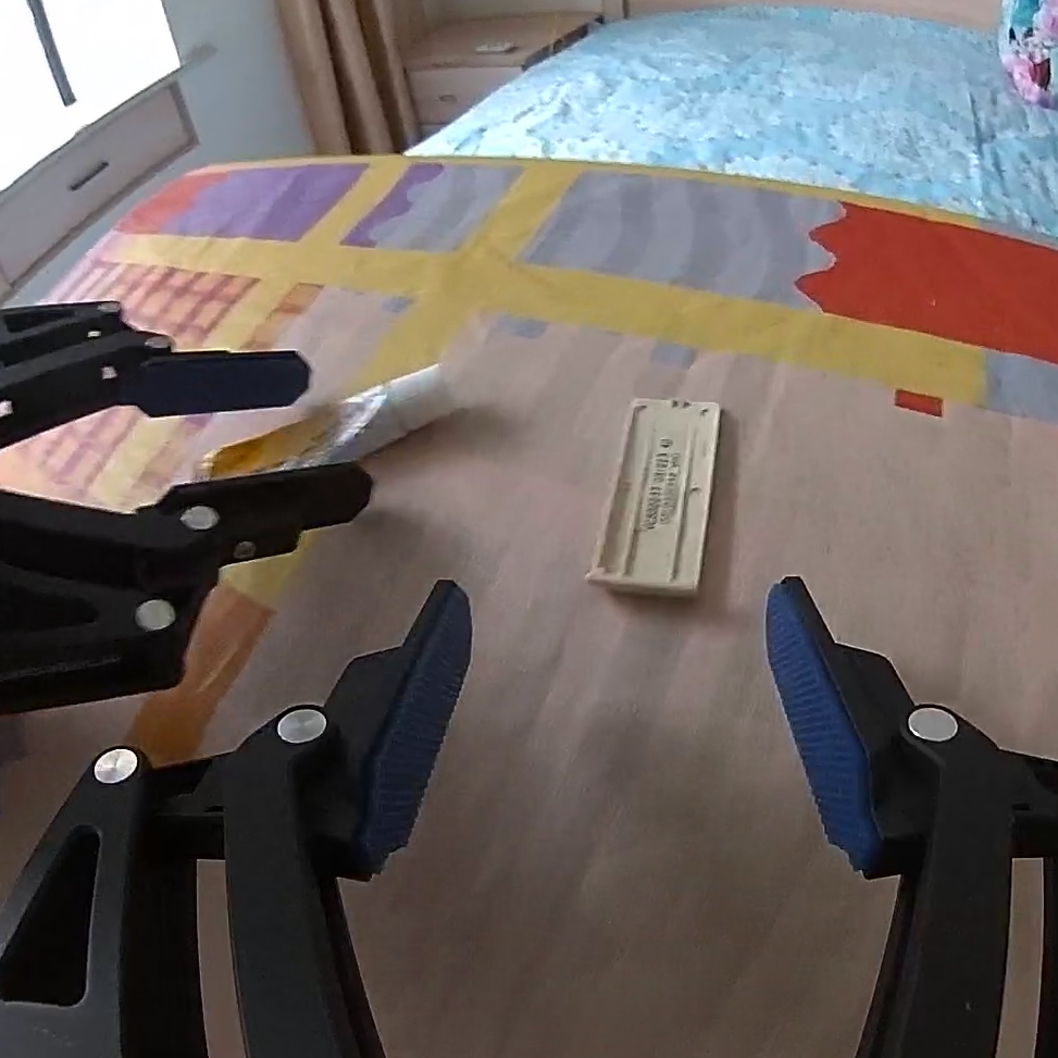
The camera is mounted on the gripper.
Can you tell how far the flat cream plastic case at (657,498) is from the camera? 6.2in
Please check if the flat cream plastic case at (657,498)'s width goes beyond 1.6in. Answer yes or no. No
